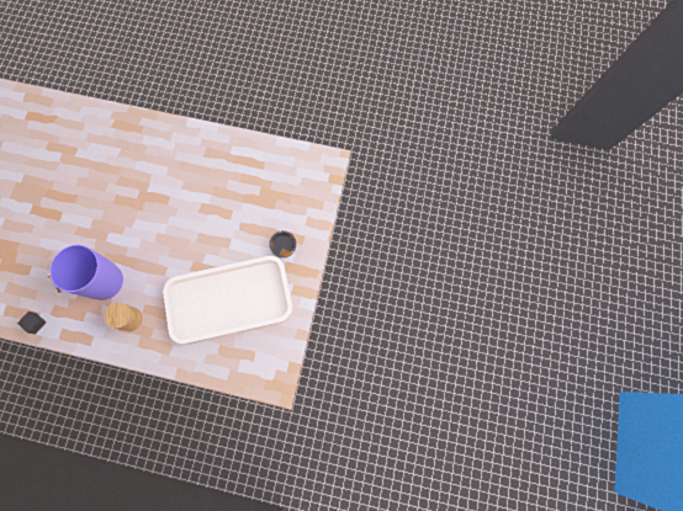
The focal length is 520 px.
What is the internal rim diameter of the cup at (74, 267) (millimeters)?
78 mm
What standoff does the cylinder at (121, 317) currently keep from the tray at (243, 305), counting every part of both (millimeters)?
54 mm
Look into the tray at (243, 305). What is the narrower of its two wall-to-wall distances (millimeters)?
110 mm
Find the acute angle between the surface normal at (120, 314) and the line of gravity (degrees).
0°
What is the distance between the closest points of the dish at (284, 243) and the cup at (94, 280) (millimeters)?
288 mm
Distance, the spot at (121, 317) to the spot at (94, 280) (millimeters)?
86 mm
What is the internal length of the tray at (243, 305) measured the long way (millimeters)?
213 mm
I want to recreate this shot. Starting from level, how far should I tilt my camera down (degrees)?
77°
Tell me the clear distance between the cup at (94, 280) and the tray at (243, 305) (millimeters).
90 mm
